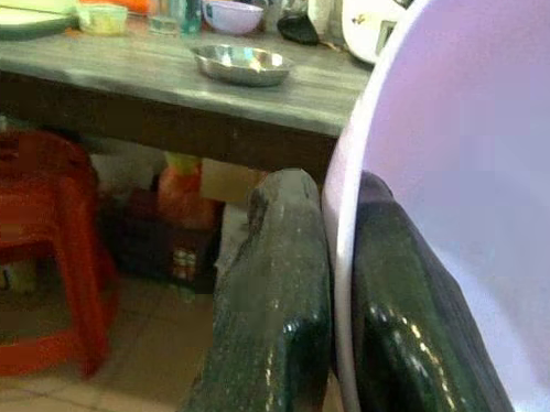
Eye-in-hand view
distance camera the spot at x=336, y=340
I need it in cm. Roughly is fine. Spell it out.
six centimetres
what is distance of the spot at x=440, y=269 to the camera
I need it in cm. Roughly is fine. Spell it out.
six centimetres
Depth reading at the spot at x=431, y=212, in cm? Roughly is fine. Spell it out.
thirteen centimetres
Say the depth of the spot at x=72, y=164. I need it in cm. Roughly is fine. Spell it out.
eighty-nine centimetres
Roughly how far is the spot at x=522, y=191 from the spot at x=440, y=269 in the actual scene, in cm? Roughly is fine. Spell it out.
nine centimetres
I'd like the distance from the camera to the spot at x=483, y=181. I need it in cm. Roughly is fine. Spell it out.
thirteen centimetres
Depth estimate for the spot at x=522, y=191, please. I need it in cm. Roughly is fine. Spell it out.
thirteen centimetres
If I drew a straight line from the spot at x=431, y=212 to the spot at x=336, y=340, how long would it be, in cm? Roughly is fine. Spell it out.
seven centimetres
